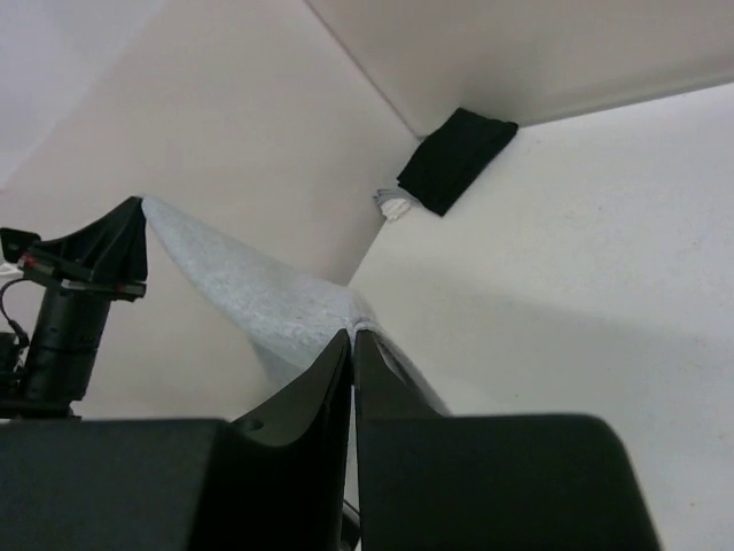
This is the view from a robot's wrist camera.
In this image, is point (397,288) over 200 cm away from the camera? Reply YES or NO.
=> NO
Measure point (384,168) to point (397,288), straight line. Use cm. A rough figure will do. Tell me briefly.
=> The actual distance between point (384,168) and point (397,288) is close to 37 cm.
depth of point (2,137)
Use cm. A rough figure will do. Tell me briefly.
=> Point (2,137) sits 64 cm from the camera.
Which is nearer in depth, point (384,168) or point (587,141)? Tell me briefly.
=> Comparing how far point (384,168) and point (587,141) are from the camera, the nearer is point (587,141).
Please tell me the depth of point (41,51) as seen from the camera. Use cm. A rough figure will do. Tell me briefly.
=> From the viewpoint of this photo, point (41,51) is 67 cm away.
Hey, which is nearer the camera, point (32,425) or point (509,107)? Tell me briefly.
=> Of point (32,425) and point (509,107), nearest the camera position is point (32,425).
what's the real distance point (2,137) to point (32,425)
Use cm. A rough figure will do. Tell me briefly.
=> The vector from point (2,137) to point (32,425) has a length of 82 cm.
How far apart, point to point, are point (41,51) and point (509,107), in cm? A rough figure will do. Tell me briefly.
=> Measured point to point, point (41,51) and point (509,107) are 78 cm apart.
